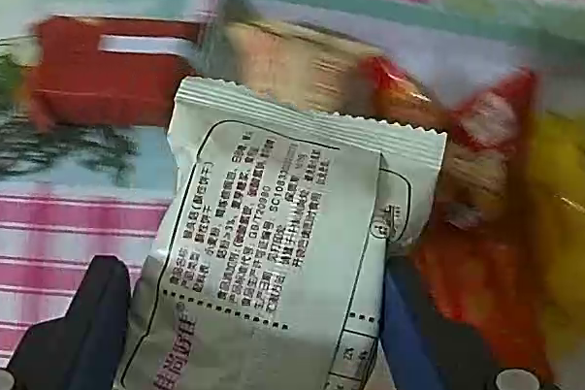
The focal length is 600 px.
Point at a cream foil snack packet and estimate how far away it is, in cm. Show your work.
Pixel: (252, 325)
Opposite edges: (146, 258), (379, 314)
Size in pixels = √((379 − 146)² + (314 − 258)²) = 240 px
Actual size ≈ 4.8 cm
Depth = focal length × actual size ÷ size in pixels = 600 × 4.8 ÷ 240 = 12.0 cm
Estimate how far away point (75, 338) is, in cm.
8.6
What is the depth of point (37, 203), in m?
0.235
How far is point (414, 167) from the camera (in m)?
0.129
